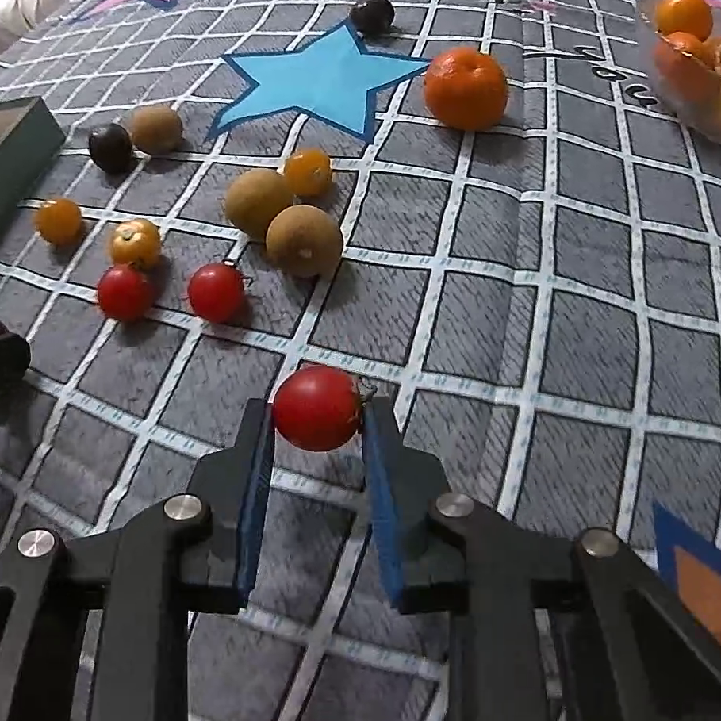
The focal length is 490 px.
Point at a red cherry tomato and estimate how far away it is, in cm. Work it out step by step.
Position in the image: (317, 409)
Opposite edges: (316, 364), (316, 452)
Size in the image = 452 − 364 = 88 px
Actual size ≈ 2.2 cm
Depth = focal length × actual size / size in the image = 490 × 2.2 / 88 = 12.2 cm
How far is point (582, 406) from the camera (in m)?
0.133
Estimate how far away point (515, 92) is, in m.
0.219
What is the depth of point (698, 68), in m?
0.162
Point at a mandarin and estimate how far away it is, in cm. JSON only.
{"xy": [464, 86], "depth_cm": 18.8}
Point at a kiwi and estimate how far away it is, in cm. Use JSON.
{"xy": [158, 128], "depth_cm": 22.4}
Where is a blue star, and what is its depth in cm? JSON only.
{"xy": [320, 84], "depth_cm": 24.6}
